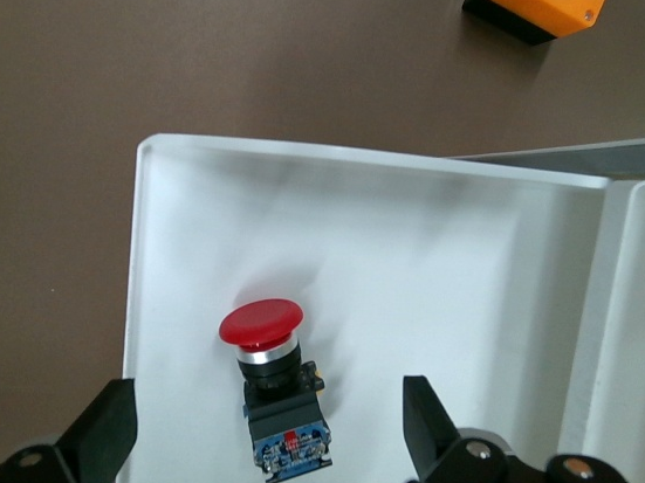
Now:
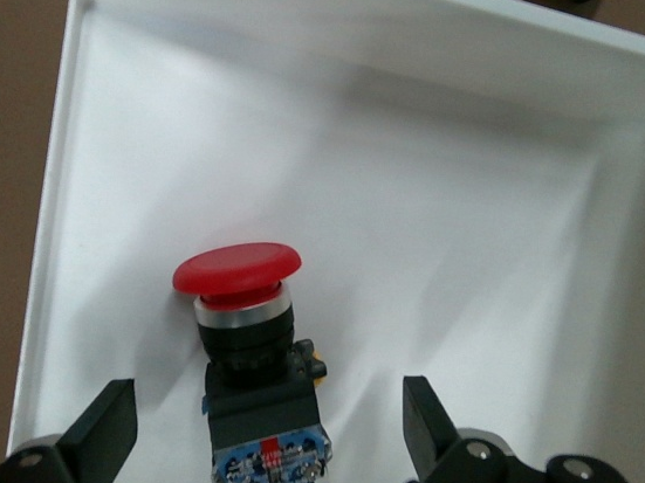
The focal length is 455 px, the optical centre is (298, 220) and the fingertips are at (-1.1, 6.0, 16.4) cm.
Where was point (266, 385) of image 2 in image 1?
[285, 397]
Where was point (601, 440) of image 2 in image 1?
[532, 410]
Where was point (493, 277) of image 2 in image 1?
[446, 301]
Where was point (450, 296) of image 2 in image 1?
[415, 318]
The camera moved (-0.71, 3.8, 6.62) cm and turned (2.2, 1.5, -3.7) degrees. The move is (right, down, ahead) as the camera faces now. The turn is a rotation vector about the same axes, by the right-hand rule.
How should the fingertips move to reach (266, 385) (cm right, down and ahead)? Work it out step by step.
Match in image 1: (285, 397)
Lens distortion: small, but the shift is too small to rely on once the turn is undone
Depth ≈ 13.5 cm
Right of the camera = (x - centre x) × depth / focal length = (266 - 298) × 13.5 / 455 = -0.9 cm
Down from the camera = (y - centre y) × depth / focal length = (385 - 220) × 13.5 / 455 = 4.9 cm
Offset = (right, down, depth) - fingertips = (-0.9, 4.9, 13.5) - (-1.1, 6.0, 16.4) = (0.2, -1.1, -2.9) cm
Would closing now pinch that exact spot? maybe
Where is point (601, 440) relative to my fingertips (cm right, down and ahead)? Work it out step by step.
Match in image 1: (532, 410)
Lens distortion: small
Corrected for the turn = (532, 410) rotated by (-2.2, -1.5, 3.7) degrees = (508, 443)
Parallax in x = 508 - 601 = -93 px
Pixels from centre = 508 - 298 = 210 px
Depth = (focal length × move right - pixels from centre × move ahead) / parallax = (455 × (-0.71) - 210 × 6.62) / (-93) = (-323.05 - 1390.2) / (-93) = -1713.25 / (-93) = 18.4 cm
Right of the camera ≈ 12.4 cm
Down from the camera ≈ 9.0 cm
Offset = (right, down, depth) - fingertips = (12.4, 9.0, 18.4) - (-1.1, 6.0, 16.4) = (13.5, 3.0, 2.0) cm
Would closing now pinch that exact spot? no
